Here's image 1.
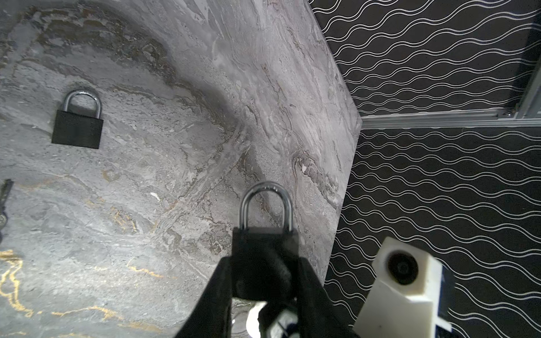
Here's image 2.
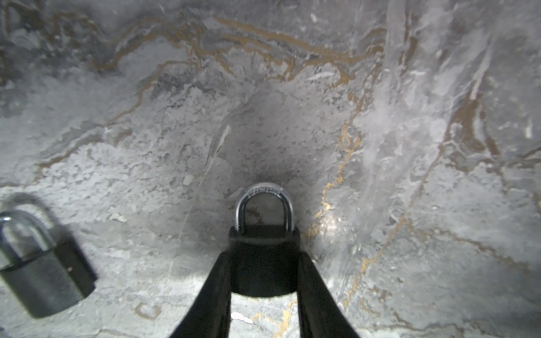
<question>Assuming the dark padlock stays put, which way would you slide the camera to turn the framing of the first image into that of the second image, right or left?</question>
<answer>left</answer>
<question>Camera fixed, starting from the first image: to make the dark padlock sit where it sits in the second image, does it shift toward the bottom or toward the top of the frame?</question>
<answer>toward the bottom</answer>
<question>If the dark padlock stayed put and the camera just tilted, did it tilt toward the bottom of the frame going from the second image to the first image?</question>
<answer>yes</answer>
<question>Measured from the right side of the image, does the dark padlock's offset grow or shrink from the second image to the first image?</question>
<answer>grow</answer>
